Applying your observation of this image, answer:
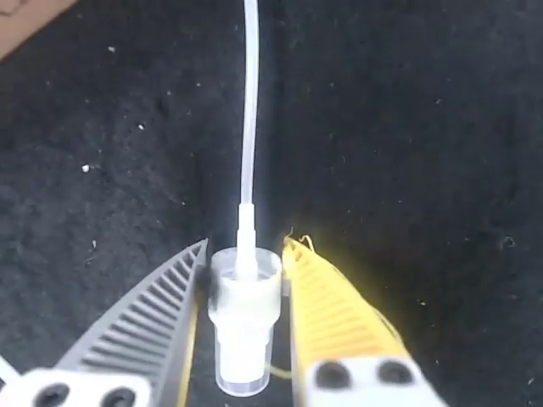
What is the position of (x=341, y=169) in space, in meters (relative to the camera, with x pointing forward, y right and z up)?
(0.134, 0.028, 0.010)

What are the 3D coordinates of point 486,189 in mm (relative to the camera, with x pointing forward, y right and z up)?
(135, 78, 3)

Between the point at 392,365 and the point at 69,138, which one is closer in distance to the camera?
the point at 392,365

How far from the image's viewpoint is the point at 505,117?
130 mm

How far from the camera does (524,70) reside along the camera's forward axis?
12.7 centimetres

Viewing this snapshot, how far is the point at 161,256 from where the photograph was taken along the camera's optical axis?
5.68 inches

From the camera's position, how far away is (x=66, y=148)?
13.7 cm

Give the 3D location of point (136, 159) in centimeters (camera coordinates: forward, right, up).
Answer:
(13.7, -4.5, 1.4)

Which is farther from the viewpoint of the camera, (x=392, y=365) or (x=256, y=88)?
(x=256, y=88)

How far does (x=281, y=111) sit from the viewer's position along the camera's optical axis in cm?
13.1

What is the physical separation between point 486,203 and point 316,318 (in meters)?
0.081

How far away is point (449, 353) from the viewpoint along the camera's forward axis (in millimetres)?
148

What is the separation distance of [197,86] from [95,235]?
6.6 cm

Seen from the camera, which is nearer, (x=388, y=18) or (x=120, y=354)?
(x=120, y=354)

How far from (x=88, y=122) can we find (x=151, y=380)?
0.093 meters

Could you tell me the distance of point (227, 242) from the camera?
5.66 inches

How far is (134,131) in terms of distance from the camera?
5.33 inches

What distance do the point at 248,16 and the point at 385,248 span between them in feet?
0.303

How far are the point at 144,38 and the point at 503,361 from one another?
0.177 metres

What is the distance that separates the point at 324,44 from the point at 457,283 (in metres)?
0.098

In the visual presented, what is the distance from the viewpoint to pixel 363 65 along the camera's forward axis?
0.418ft
